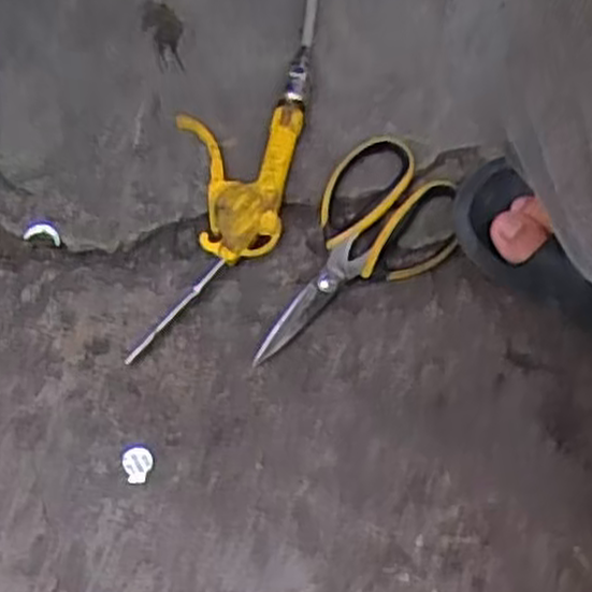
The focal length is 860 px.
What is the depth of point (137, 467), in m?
0.597
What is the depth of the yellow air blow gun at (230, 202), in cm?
63.7
